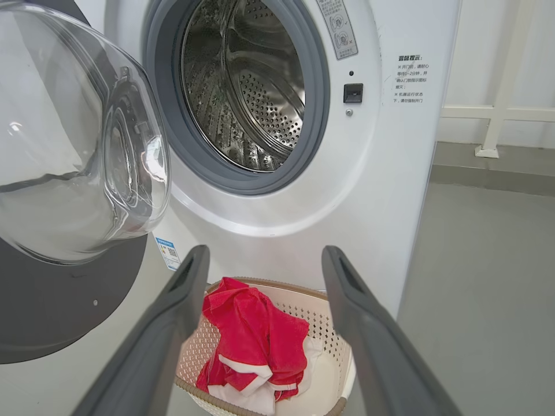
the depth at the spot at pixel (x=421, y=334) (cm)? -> 61.8
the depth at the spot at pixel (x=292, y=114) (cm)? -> 85.1
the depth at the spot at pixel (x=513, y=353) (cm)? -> 56.3
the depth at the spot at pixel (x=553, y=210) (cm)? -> 98.3
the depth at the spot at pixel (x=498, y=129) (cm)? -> 115.6
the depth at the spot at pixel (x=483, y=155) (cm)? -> 118.2
